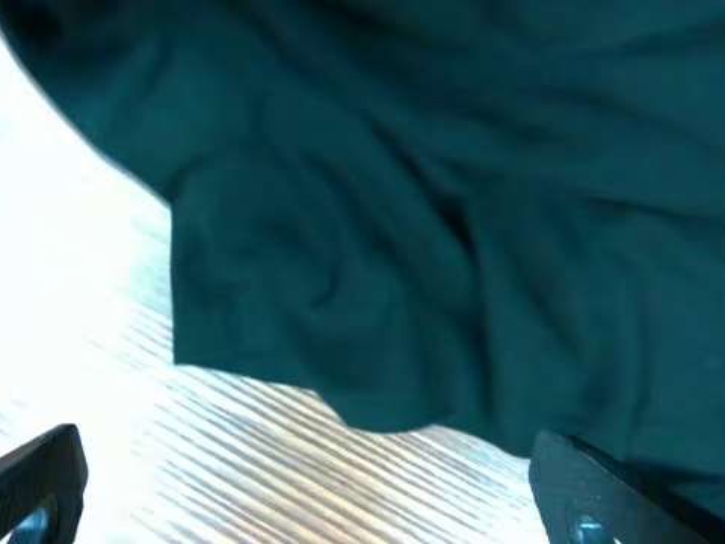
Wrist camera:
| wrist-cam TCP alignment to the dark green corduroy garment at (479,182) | right: 7 cm / up: 2 cm |
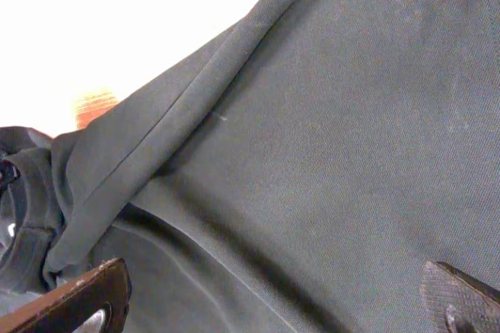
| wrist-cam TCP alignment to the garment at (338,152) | right: 3 cm / up: 0 cm |
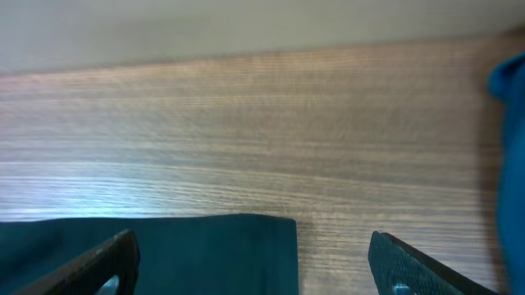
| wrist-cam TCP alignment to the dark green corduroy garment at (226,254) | left: 2 cm / down: 7 cm |
